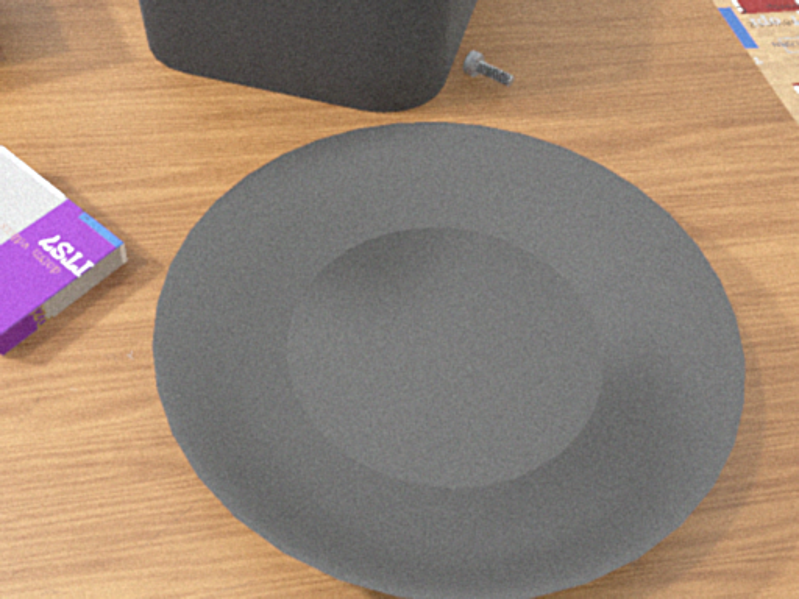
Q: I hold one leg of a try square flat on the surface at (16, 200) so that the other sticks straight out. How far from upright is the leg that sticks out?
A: 9 degrees
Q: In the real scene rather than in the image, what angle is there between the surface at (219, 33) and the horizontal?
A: 90 degrees
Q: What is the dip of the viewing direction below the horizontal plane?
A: 51 degrees
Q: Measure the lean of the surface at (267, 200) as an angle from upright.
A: 63 degrees
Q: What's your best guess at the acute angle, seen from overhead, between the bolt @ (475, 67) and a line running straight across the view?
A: 36 degrees
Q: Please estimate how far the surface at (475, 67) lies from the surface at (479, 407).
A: 19.1cm
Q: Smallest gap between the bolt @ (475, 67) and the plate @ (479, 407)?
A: 5.7cm
